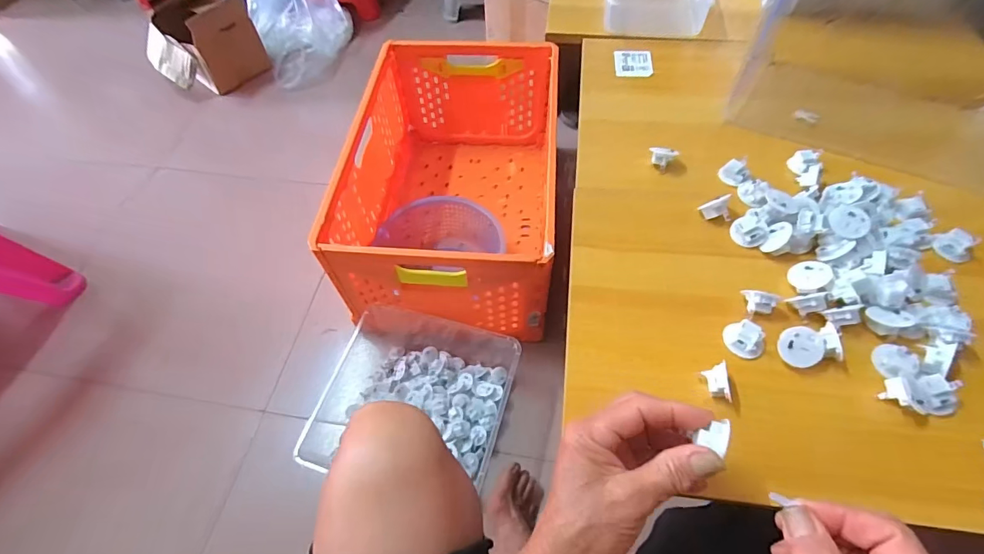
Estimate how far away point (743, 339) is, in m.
0.379
